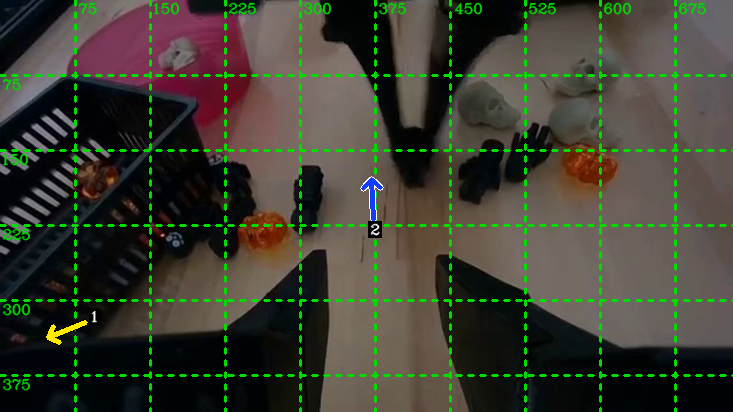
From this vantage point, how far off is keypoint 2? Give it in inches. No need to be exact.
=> Keypoint 2 sits about 8 inches away.
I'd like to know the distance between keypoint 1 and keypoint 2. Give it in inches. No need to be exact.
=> That's roughly 6 inches.
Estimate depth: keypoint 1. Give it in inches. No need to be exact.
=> Roughly 6 inches.
